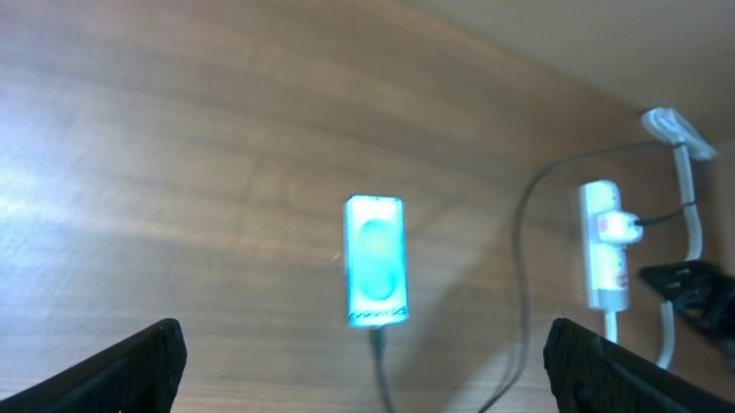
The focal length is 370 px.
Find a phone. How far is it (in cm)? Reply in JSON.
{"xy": [373, 212], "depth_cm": 42.7}
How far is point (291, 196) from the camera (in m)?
0.399
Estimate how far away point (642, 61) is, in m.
0.593
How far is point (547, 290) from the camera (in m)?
0.525
